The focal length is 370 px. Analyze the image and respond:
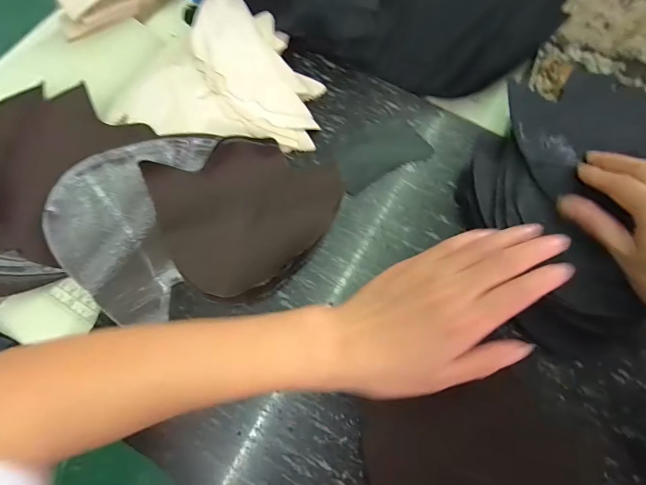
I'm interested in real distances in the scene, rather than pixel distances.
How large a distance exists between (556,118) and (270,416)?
1.163ft

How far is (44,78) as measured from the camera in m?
0.364

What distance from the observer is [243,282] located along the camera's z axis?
0.312m

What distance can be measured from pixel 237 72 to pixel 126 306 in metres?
0.232

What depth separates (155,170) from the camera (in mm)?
331

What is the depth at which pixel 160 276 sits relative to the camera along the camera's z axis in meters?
0.315

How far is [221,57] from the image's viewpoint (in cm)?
34.9

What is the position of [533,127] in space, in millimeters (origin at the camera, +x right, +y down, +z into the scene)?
(187, -102, 331)

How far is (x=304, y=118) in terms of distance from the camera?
36.0 centimetres

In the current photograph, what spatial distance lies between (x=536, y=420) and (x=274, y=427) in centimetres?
20.2

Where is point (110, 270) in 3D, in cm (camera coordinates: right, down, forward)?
(-18.1, 2.4, 31.6)

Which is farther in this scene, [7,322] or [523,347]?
[7,322]

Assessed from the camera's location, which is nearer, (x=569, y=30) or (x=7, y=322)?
(x=7, y=322)

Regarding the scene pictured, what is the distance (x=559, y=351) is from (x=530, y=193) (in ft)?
0.431

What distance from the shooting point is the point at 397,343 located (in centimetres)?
21.9

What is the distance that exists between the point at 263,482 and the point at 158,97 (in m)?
0.337

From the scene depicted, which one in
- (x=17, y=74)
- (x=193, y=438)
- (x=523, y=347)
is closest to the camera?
(x=523, y=347)

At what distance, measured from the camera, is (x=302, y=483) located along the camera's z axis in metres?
0.272

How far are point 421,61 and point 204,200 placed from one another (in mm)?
249

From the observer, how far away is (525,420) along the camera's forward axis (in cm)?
28.4

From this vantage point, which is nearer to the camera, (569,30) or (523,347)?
(523,347)

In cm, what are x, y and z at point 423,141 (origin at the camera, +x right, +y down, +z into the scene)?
(10.0, -10.0, 36.9)

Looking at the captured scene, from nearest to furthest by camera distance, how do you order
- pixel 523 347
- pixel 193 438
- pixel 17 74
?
pixel 523 347, pixel 193 438, pixel 17 74
